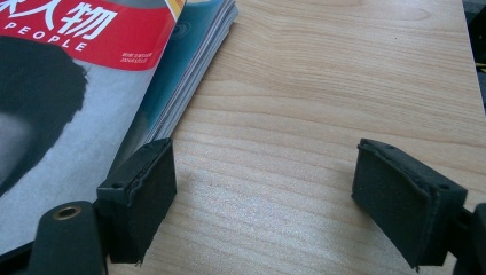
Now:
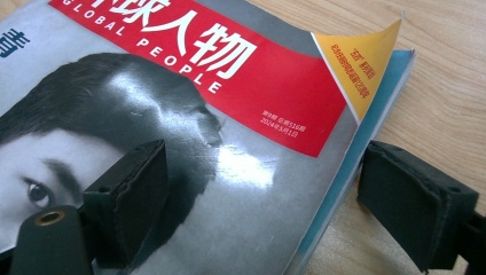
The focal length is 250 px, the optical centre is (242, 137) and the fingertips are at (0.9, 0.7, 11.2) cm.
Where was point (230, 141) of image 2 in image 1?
[95, 80]
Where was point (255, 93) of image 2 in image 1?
[115, 43]
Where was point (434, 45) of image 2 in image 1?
out of view
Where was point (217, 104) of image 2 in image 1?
[83, 58]
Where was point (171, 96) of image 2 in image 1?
[40, 61]
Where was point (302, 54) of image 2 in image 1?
[152, 9]
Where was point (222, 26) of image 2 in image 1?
[87, 4]
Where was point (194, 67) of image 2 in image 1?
[61, 36]
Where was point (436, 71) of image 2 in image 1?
[262, 11]
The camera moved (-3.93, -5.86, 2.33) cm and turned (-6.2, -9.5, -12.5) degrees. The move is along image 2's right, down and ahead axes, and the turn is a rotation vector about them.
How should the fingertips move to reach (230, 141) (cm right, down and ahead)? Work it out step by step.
Same point in image 1: (95, 80)
Lens distortion: small
Corrected for the turn = (95, 80) rotated by (6.2, 9.5, 12.5) degrees = (159, 31)
Shift in y = 31 - 141 = -110 px
Pixels from centre = 31 - 137 = -106 px
Depth = (focal length · move down - pixels from centre · move ahead) / shift = (250 · (-5.86) - (-106) · 2.33) / (-110) = (-1465 - (-246.98)) / (-110) = -1218.02 / (-110) = 11.1 cm
Right of the camera = (x - centre x) · depth / focal length = (230 - 242) · 11.1 / 250 = -0.5 cm
Down from the camera = (y - centre y) · depth / focal length = (141 - 137) · 11.1 / 250 = 0.2 cm
Offset = (right, down, depth) - fingertips = (-0.5, 0.2, 11.1) - (0.9, 0.7, 11.2) = (-1.4, -0.5, -0.1) cm
Is that point where the fingertips would close? yes
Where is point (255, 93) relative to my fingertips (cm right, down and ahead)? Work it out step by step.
Same point in image 1: (115, 43)
Lens distortion: small
Corrected for the turn = (115, 43) rotated by (6.2, 9.5, 12.5) degrees = (184, -3)
Shift in y = -3 - 93 = -96 px
Pixels from centre = -3 - 137 = -140 px
Depth = (focal length · move down - pixels from centre · move ahead) / shift = (250 · (-5.86) - (-140) · 2.33) / (-96) = (-1465 - (-326.2)) / (-96) = -1138.8 / (-96) = 11.9 cm
Right of the camera = (x - centre x) · depth / focal length = (255 - 242) · 11.9 / 250 = 0.6 cm
Down from the camera = (y - centre y) · depth / focal length = (93 - 137) · 11.9 / 250 = -2.1 cm
Offset = (right, down, depth) - fingertips = (0.6, -2.1, 11.9) - (0.9, 0.7, 11.2) = (-0.3, -2.8, 0.7) cm
Is that point where the fingertips would close? no
